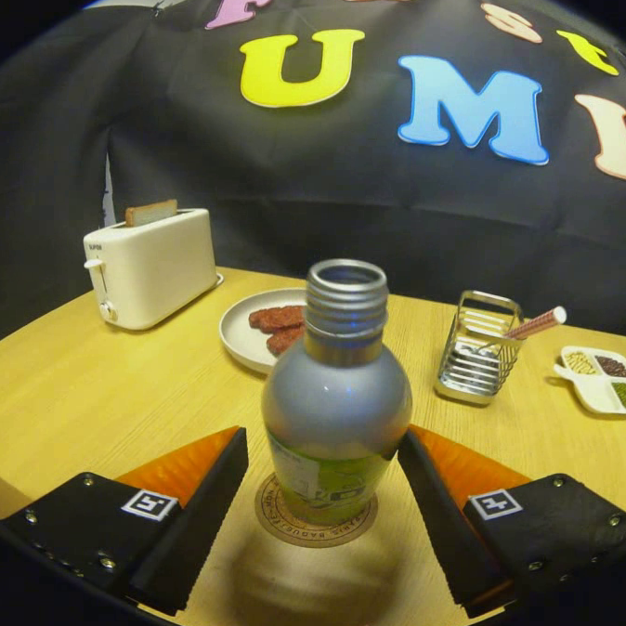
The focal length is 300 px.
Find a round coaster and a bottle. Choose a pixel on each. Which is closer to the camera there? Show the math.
Round coaster: at (312, 533), depth ≈ 14.7 cm
Bottle: at (337, 404), depth ≈ 9.2 cm
Compare the depths: 9.2 < 14.7
Answer: bottle
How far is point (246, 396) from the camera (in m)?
0.295
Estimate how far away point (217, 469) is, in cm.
9.7
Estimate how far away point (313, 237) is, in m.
0.648
